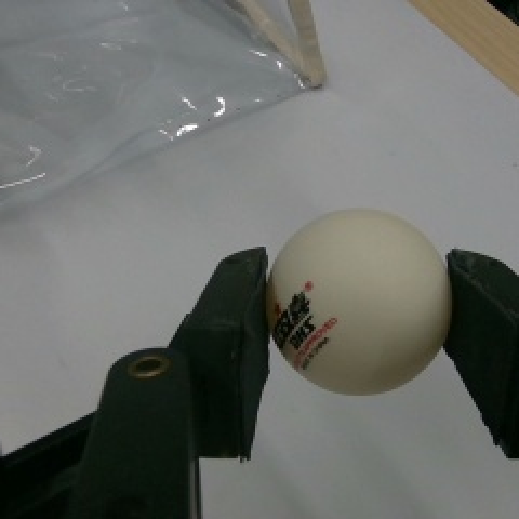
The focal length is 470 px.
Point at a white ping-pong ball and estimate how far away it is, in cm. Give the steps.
Position in the image: (360, 286)
Edges: (358, 210), (358, 394)
Size in the image = 394 - 210 = 184 px
Physical size ≈ 3.4 cm
Depth = focal length * physical size / size in the image = 470 * 3.4 / 184 = 8.7 cm
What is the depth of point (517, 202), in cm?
25.7
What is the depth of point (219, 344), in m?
0.070
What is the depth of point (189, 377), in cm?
6.5
